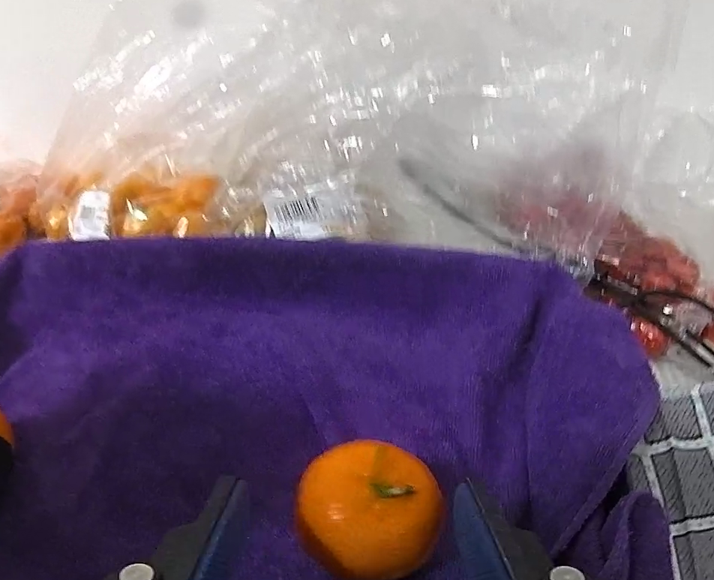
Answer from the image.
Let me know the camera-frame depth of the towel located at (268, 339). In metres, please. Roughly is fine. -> approximately 0.22 metres
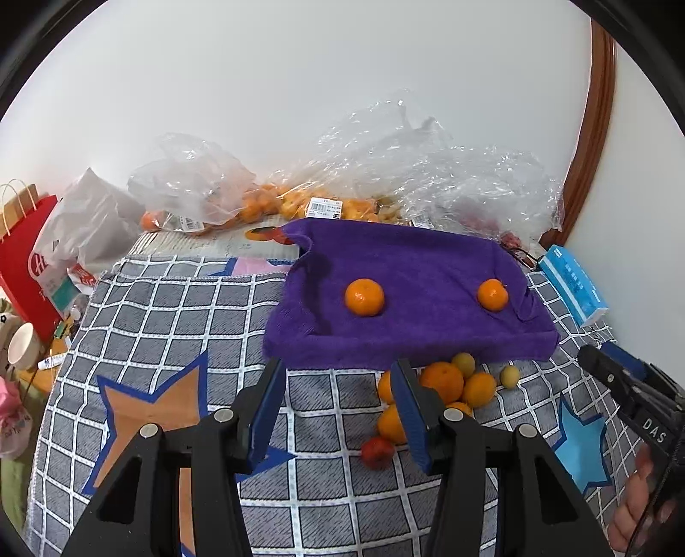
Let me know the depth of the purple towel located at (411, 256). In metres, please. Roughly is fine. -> approximately 0.38 metres
